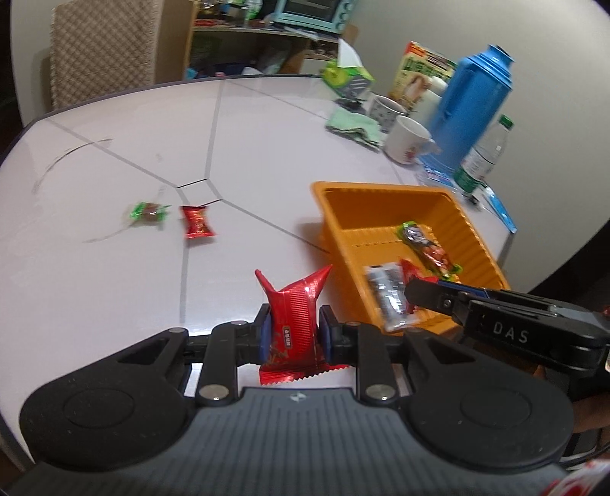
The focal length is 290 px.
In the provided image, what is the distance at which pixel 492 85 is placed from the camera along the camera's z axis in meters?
0.43

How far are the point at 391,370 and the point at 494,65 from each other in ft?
2.19

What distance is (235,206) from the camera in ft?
1.21

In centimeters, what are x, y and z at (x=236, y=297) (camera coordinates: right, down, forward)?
(-6.5, 5.9, 29.1)

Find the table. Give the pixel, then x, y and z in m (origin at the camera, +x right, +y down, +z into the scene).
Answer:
(114, 267), at (-0.199, 0.028, 0.262)

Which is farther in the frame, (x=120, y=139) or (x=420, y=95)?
(x=420, y=95)

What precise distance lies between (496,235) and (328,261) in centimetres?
47.7

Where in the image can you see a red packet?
(296, 305)

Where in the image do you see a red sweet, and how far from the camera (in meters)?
[197, 227], 0.307 meters

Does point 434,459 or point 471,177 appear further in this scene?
point 471,177

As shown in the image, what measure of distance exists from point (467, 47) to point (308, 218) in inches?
43.81

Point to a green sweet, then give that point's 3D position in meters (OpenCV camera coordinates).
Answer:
(148, 213), at (-0.174, -0.033, 0.300)

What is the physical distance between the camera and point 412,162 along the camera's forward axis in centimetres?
57.0

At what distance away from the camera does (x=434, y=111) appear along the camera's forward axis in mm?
609

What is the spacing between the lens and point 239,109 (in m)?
0.53

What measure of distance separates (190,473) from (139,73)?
126.6 centimetres

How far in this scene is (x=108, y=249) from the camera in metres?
0.27

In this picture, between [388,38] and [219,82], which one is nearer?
[219,82]

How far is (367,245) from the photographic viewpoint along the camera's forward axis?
1.285 feet

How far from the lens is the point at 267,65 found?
1262 millimetres

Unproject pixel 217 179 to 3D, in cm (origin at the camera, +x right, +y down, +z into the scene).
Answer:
(-11.4, -8.8, 38.8)
